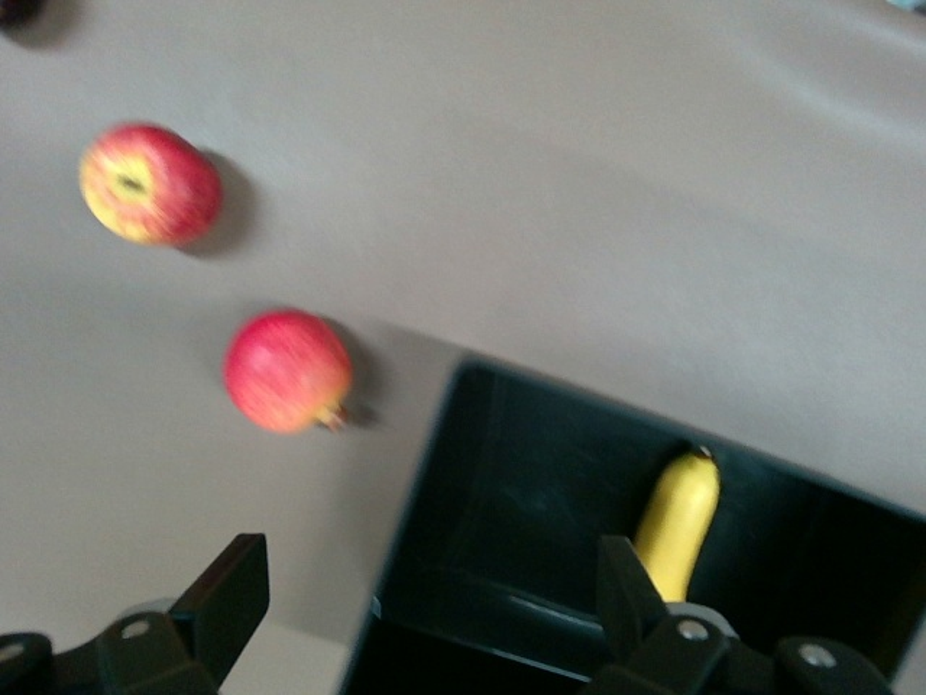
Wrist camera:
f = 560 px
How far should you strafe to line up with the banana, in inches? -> right 6.0 inches
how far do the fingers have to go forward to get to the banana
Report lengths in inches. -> approx. 8.5 inches
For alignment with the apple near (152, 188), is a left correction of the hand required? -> yes
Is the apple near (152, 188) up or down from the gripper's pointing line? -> up
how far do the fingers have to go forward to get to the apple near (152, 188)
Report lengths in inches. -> approx. 6.8 inches
